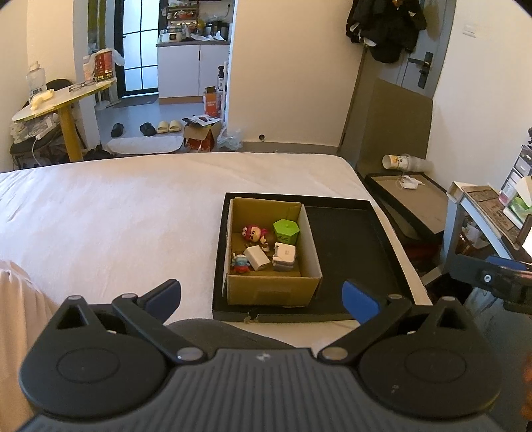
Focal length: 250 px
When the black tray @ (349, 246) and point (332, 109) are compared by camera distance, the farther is point (332, 109).
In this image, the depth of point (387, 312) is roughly 0.08 meters.
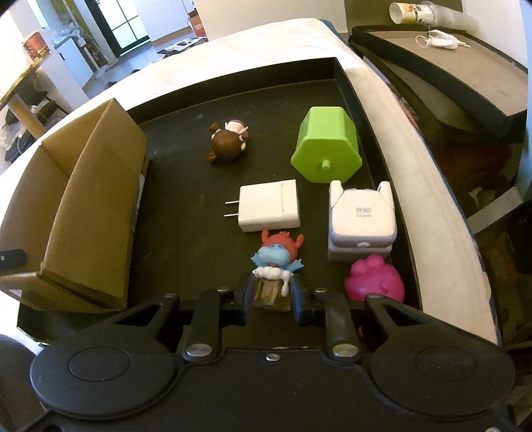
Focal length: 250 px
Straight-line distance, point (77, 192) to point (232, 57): 0.37 meters.
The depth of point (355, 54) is 0.29 meters.
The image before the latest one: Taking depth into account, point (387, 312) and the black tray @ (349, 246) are 0.52 meters apart.
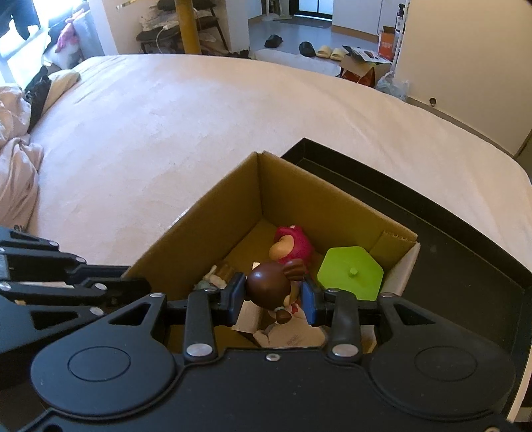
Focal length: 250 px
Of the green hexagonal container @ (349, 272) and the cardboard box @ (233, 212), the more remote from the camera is the cardboard box.
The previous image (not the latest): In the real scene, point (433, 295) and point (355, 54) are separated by 0.33 meters, point to point.
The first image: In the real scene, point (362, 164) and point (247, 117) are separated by 1.00 meters, point to point.
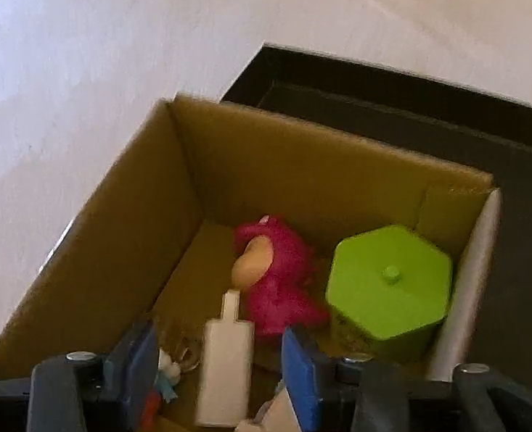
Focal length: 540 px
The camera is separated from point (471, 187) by 0.20 meters.
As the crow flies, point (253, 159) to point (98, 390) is 0.17 meters.
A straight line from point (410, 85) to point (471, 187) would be 0.15 meters long.
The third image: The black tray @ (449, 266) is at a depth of 0.24 meters.
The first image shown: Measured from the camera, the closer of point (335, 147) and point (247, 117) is point (247, 117).
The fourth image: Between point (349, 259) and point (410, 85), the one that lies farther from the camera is point (410, 85).
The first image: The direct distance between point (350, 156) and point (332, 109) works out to 0.38 meters.
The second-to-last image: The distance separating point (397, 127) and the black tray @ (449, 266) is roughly 0.26 meters.
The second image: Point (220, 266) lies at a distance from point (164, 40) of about 2.75 meters.
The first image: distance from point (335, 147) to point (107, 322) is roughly 2.03 meters
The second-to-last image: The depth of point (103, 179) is 0.33 meters.
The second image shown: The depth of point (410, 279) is 0.13 meters.
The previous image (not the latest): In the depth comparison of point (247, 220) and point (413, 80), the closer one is point (247, 220).
